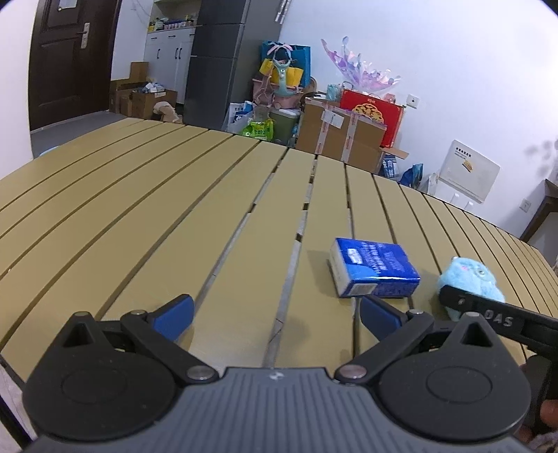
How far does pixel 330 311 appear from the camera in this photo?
19.9cm

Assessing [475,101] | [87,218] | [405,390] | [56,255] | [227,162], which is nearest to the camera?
[405,390]

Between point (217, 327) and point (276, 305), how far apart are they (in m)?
0.049

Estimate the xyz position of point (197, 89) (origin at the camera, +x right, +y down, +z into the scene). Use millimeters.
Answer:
(-684, -1219, 1904)

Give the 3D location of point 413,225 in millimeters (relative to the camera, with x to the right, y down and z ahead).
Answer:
(206, -12, 359)

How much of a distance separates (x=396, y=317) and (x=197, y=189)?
27.6cm

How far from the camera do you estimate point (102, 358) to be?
55 mm

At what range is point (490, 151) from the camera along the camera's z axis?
1383 mm

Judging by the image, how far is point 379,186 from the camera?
18.04 inches

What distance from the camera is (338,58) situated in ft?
5.205

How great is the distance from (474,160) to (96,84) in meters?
3.795

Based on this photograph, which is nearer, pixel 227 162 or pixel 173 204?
pixel 173 204

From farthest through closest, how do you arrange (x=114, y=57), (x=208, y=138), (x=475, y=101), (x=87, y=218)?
(x=114, y=57) > (x=475, y=101) > (x=208, y=138) > (x=87, y=218)

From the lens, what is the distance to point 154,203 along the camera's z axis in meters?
0.269

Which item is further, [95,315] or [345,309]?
[345,309]

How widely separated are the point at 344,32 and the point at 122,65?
98.85 inches

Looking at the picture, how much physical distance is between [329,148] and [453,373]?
1.560m

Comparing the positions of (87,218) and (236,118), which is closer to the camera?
(87,218)

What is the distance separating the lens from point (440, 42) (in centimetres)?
123.9

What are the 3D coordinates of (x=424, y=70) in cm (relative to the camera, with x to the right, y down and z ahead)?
(108.8, -120.2, 142.0)

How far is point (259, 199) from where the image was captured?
12.66 inches

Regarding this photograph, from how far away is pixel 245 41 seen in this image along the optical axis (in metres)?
1.580

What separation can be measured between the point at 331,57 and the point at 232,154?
1698mm
